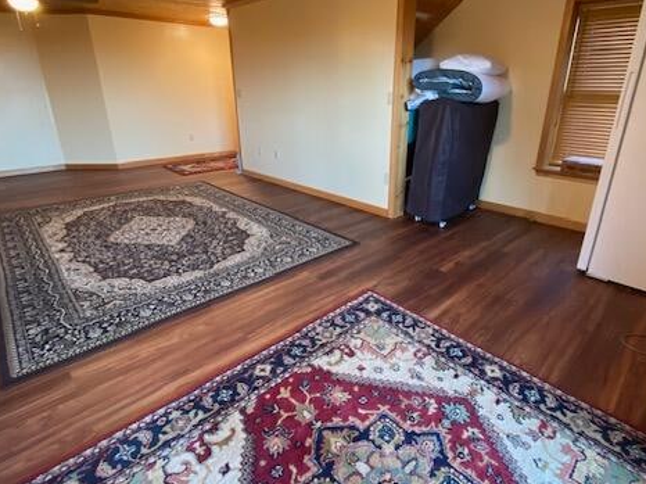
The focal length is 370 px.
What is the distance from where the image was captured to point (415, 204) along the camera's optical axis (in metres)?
3.38

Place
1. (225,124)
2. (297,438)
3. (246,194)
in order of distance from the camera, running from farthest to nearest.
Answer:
(225,124), (246,194), (297,438)

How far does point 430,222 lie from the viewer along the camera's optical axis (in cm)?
340

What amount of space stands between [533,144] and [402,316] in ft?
7.86

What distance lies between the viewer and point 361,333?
6.53 ft

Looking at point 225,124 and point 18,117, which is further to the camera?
point 225,124

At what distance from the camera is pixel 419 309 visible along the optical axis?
7.13ft

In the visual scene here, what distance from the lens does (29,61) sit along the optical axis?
5.23 m

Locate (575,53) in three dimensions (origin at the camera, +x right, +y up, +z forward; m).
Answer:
(2.19, 1.63, 2.96)

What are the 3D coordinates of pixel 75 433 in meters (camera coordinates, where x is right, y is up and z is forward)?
(-0.93, -0.72, 1.53)

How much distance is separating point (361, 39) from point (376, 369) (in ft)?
9.46

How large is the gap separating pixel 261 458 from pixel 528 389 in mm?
1141

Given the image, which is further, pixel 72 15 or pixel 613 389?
pixel 72 15

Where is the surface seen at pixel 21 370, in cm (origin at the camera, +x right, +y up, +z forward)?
(-138, -58, 186)

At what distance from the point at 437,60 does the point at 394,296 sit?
2579 millimetres

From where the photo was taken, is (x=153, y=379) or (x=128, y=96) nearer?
(x=153, y=379)

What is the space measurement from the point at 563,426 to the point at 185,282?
2.23 meters

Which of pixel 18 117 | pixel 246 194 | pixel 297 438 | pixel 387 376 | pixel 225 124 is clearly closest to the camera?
pixel 297 438

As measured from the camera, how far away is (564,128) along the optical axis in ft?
10.4

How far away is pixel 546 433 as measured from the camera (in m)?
1.41

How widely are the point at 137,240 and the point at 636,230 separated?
11.9 feet

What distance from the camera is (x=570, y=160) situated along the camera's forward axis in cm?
320

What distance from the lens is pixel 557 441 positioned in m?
1.38
